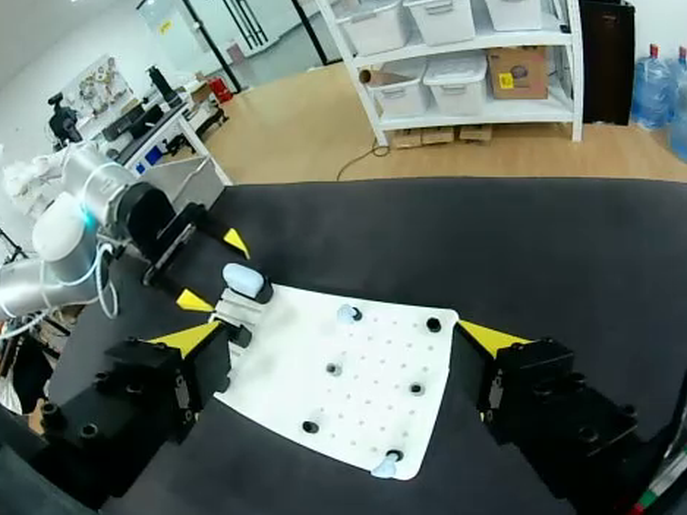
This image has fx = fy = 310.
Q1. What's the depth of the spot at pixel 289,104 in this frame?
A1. Estimated at 281.0 centimeters.

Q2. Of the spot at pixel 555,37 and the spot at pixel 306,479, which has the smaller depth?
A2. The nearer one is the spot at pixel 306,479.

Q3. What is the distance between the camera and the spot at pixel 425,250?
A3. The camera is 33.0 centimeters from the spot at pixel 425,250.

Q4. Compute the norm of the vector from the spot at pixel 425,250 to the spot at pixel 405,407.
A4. That's roughly 16.8 centimeters.

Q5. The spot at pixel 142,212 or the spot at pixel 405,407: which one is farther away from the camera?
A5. I'd go with the spot at pixel 142,212.

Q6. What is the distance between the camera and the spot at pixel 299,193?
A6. The camera is 48.4 centimeters from the spot at pixel 299,193.

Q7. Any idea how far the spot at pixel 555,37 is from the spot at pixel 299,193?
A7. The distance is about 133.0 centimeters.

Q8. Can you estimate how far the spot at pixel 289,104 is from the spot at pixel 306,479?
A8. Estimated: 314.9 centimeters.

